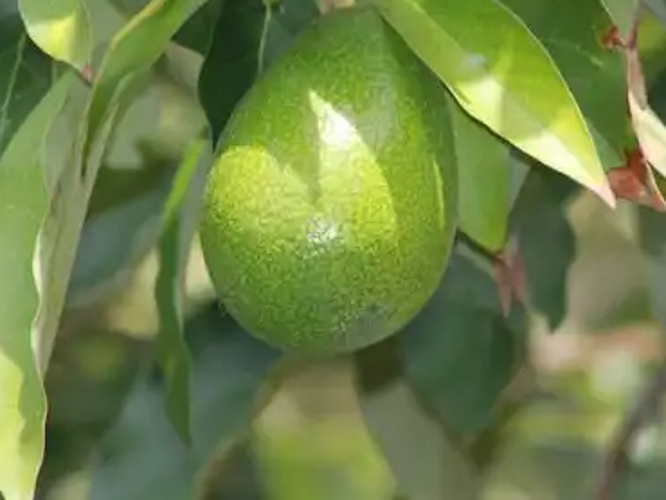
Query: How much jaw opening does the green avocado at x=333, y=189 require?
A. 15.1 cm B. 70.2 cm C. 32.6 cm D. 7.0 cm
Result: D
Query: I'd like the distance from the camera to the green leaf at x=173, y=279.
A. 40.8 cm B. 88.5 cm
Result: B
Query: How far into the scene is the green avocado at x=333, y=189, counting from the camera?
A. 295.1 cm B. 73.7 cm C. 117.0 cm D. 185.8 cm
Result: B
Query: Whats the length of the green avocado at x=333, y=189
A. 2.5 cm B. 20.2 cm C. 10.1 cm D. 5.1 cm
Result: C
